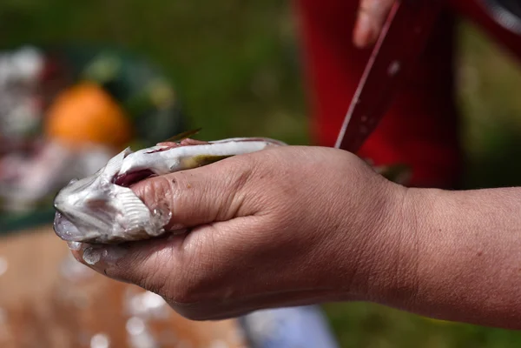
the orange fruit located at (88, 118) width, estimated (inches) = 3.1
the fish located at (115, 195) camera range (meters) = 0.403
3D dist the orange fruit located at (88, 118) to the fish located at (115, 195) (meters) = 0.490
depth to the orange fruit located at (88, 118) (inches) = 34.6
